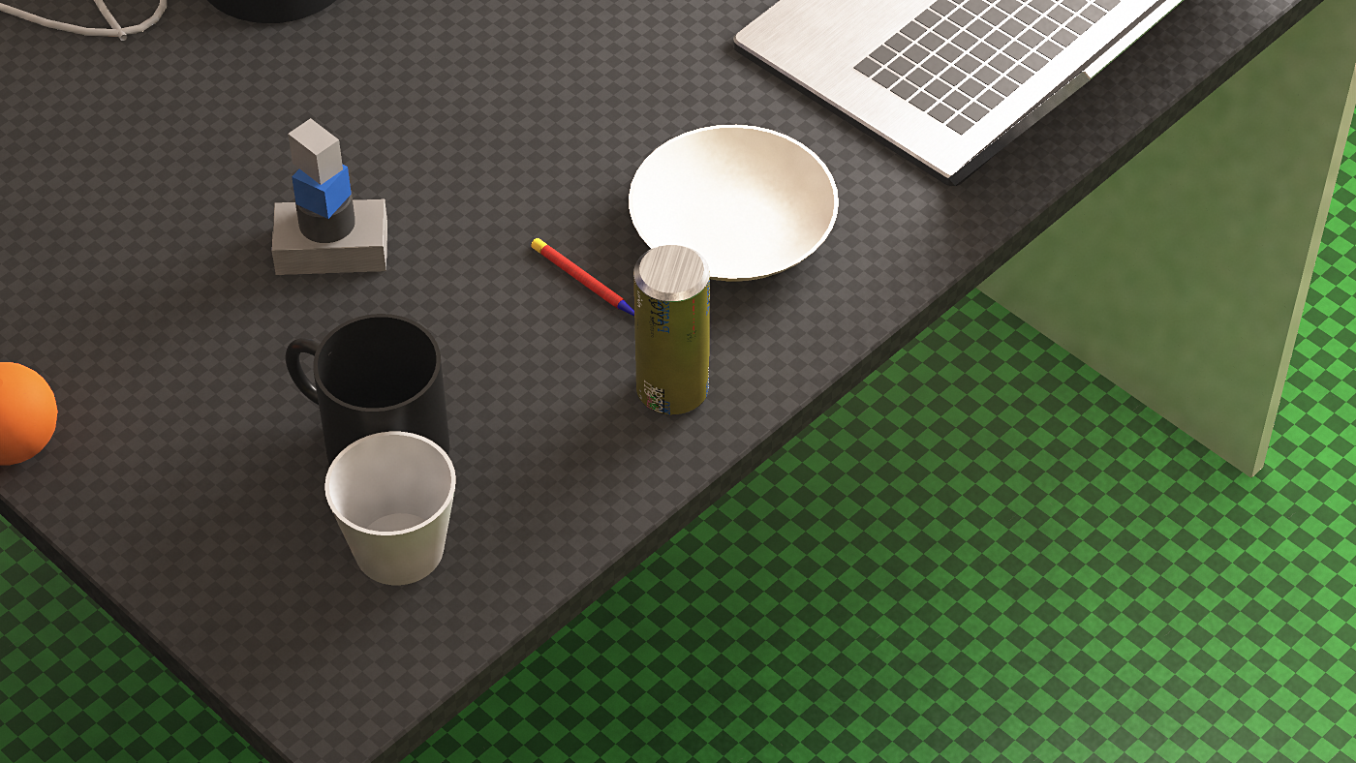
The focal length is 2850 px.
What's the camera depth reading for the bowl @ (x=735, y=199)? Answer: 7.2 feet
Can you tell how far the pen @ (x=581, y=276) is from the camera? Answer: 7.0 feet
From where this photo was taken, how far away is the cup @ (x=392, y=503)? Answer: 6.6 feet
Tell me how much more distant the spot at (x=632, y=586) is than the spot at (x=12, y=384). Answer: 2.9 feet
